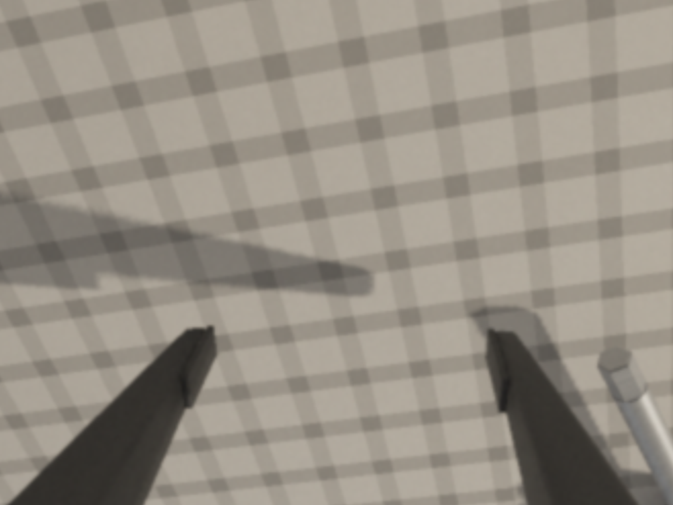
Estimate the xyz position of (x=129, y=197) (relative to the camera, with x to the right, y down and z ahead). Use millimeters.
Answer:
(-48, -13, 138)

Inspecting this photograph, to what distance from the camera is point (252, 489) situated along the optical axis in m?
0.18

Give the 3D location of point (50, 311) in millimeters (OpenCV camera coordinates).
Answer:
(-74, 15, 157)

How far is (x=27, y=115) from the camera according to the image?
5.14 inches

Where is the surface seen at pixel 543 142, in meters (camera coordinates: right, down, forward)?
(0.045, -0.024, 0.120)

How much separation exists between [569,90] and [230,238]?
0.08m

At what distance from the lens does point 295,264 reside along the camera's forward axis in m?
0.14

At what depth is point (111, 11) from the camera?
0.12 meters

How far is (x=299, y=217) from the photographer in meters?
0.14

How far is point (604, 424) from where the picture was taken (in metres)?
0.16

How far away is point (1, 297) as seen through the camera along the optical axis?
0.16 meters

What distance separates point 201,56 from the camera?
0.12 m

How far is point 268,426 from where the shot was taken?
0.554 ft
